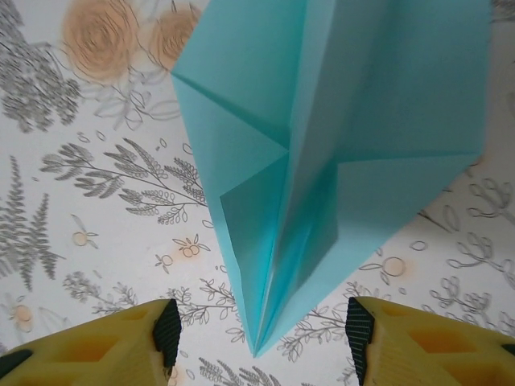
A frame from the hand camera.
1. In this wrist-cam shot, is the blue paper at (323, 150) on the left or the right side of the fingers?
Right.
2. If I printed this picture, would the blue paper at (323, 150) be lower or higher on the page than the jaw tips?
Higher.
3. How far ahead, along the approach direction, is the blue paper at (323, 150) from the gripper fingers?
1.7 inches.
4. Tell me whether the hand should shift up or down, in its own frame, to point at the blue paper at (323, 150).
Up.
